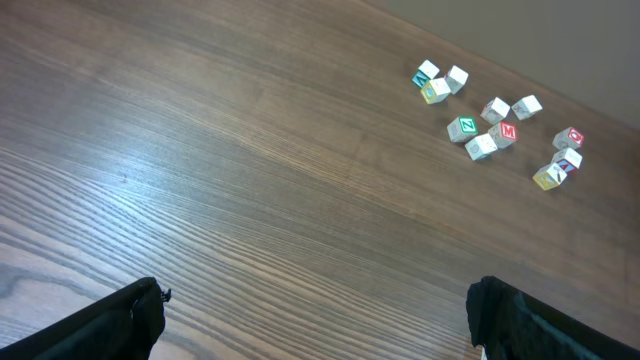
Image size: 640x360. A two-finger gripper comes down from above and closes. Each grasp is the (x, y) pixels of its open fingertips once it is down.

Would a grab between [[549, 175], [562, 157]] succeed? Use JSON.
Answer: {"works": false, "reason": "finger_hits_object"}

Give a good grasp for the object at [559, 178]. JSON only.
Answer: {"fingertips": [[536, 166], [554, 191]]}

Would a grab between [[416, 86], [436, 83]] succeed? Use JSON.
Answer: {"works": true}

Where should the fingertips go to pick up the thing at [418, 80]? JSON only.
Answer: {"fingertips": [[410, 72], [446, 102]]}

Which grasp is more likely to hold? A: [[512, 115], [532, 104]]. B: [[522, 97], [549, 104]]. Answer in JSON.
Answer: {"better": "A", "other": "misses"}

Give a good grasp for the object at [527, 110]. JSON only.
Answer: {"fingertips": [[508, 107], [536, 114]]}

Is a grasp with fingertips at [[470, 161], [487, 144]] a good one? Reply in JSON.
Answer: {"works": true}

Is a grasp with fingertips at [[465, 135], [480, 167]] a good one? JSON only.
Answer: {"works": false, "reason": "blocked"}

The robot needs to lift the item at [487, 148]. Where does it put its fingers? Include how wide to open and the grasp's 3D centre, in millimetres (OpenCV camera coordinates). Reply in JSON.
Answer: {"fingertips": [[472, 168], [480, 133]], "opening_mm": 76, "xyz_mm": [255, -50, 530]}

